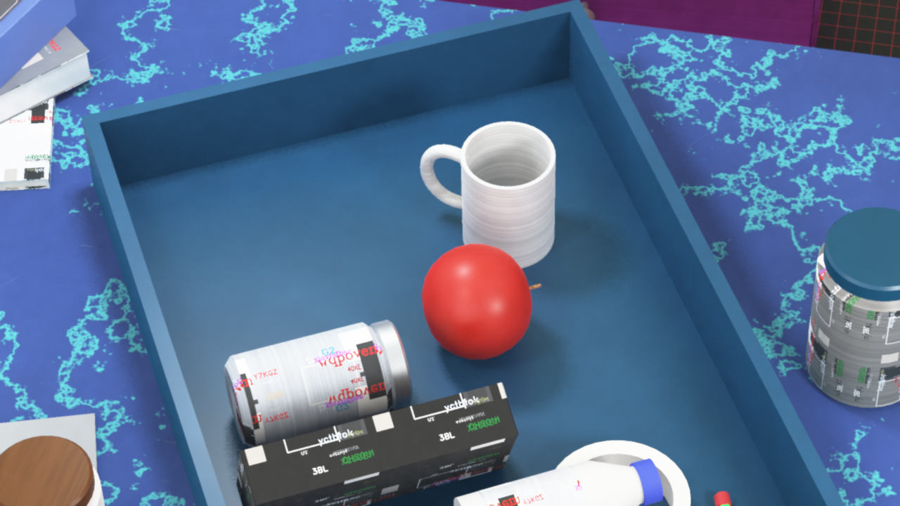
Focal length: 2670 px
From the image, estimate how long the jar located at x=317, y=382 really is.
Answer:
~13 centimetres.
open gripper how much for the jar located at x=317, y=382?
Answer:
~7 centimetres.
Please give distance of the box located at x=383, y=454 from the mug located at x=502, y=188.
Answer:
~25 centimetres.
